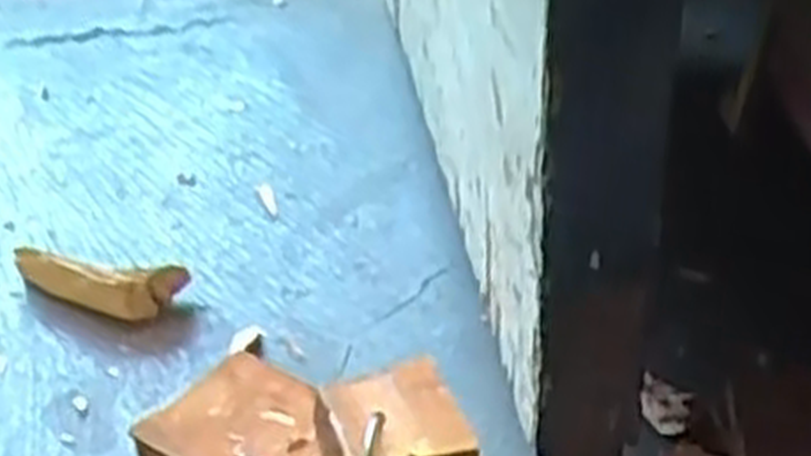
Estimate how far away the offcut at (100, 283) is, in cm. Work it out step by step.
Endpoints: (13, 258), (191, 281)
Physical size ≈ 10.4 cm
Apparent size = √((191 − 13)² + (281 − 258)²) = 179 px
Focal length ≈ 1330 px
Distance from the camera = focal length × physical size ÷ apparent size = 1330 × 10.4 ÷ 179 = 77.3 cm
